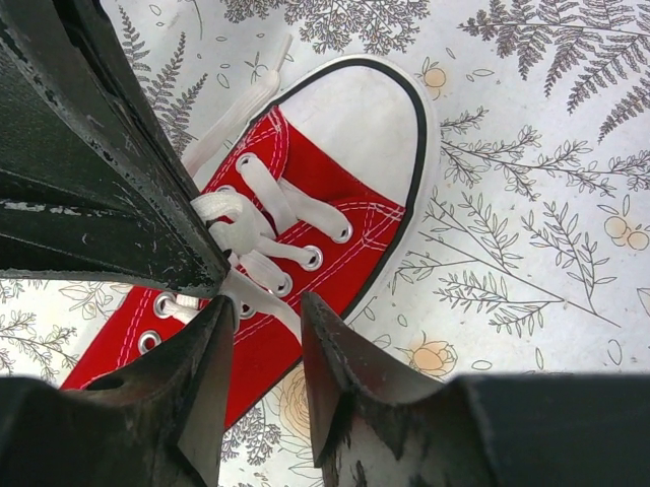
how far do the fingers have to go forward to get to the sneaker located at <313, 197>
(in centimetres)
4.6cm.
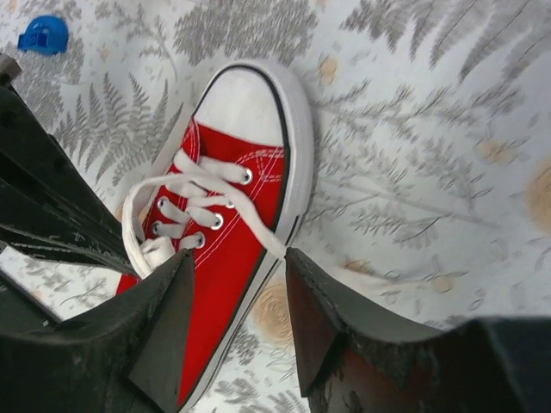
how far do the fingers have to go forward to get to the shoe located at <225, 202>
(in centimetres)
6.1cm.
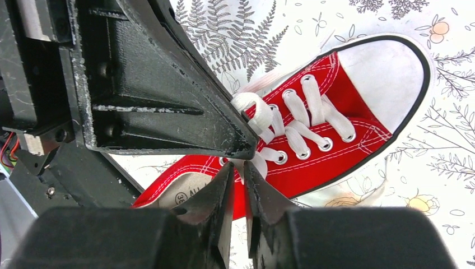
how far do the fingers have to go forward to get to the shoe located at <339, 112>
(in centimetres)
3.3cm.
